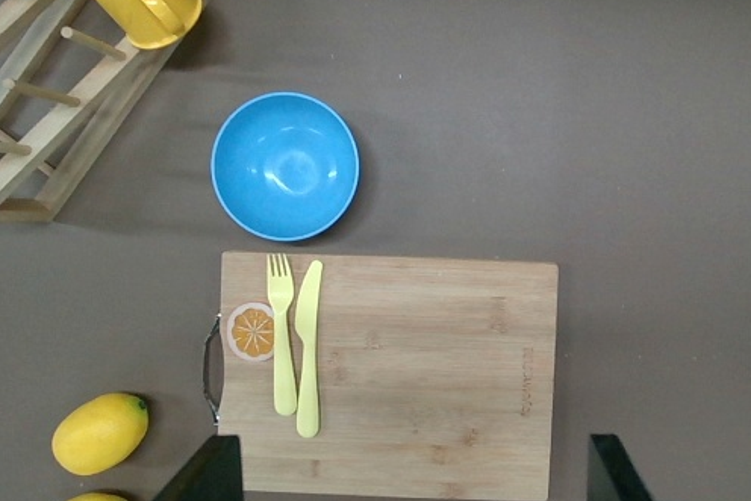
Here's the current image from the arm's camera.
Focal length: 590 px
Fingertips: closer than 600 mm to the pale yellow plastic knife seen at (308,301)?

yes

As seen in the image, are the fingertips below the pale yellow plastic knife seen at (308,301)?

yes

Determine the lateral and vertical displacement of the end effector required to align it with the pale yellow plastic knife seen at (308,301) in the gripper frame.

left: 132 mm, down: 48 mm

